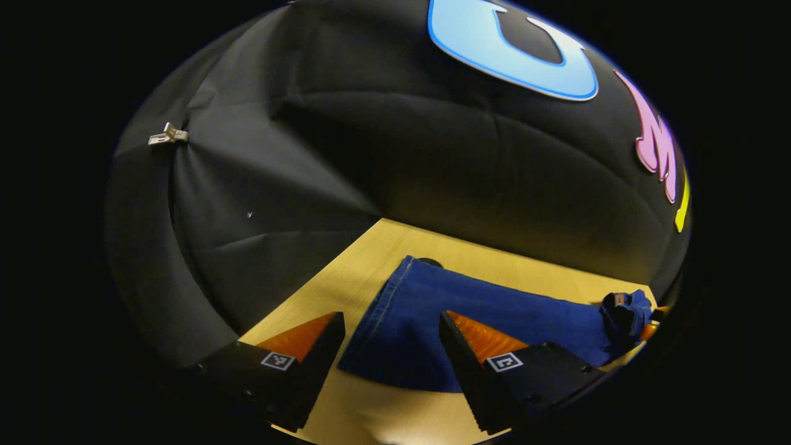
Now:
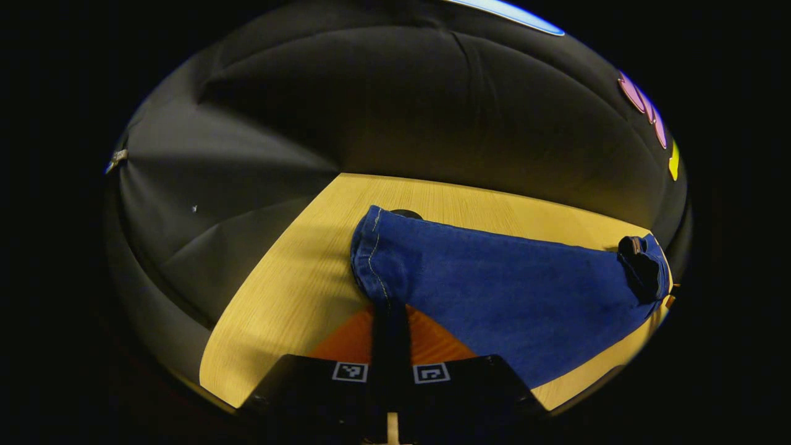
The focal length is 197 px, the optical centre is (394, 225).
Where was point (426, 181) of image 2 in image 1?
[450, 236]
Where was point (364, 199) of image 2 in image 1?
[400, 245]
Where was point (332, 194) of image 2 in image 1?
[374, 236]
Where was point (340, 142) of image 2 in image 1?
[390, 194]
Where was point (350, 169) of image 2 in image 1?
[391, 216]
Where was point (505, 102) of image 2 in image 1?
[523, 181]
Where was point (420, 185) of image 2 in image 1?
[445, 239]
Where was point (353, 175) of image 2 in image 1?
[393, 222]
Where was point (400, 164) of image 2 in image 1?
[433, 220]
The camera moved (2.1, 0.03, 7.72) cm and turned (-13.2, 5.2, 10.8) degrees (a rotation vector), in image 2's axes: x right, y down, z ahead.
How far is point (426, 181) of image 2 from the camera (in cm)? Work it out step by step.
Same point in image 1: (450, 236)
Lens distortion: too large to triangulate
Depth by eye ≈ 33.7 cm
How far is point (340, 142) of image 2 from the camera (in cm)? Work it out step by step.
Same point in image 1: (390, 194)
Lens distortion: too large to triangulate
Depth by eye ≈ 27.7 cm
